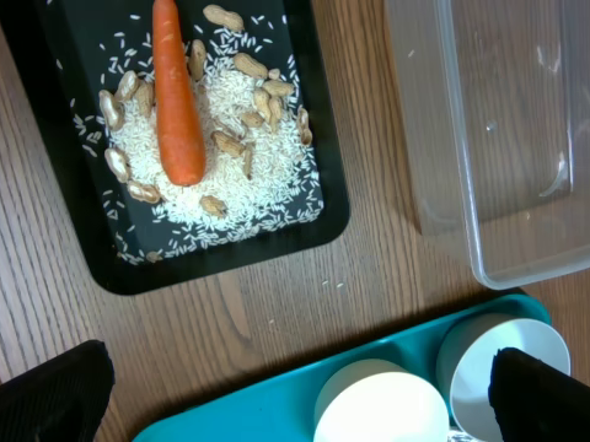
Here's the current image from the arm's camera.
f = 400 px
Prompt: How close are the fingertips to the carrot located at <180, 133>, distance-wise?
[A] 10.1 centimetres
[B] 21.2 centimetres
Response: [B] 21.2 centimetres

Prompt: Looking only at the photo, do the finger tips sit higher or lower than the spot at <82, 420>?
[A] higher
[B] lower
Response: [A] higher

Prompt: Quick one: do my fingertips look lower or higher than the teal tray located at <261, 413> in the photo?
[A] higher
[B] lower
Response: [A] higher

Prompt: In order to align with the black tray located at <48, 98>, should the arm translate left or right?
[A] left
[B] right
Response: [A] left

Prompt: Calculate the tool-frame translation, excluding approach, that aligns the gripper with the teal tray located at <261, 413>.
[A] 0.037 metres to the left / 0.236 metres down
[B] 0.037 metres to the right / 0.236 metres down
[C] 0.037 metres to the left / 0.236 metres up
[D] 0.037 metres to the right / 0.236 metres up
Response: [A] 0.037 metres to the left / 0.236 metres down

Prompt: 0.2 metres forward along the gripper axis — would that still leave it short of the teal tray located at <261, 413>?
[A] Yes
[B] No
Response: [B] No

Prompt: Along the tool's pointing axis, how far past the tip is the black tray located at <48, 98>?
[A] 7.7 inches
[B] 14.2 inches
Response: [A] 7.7 inches

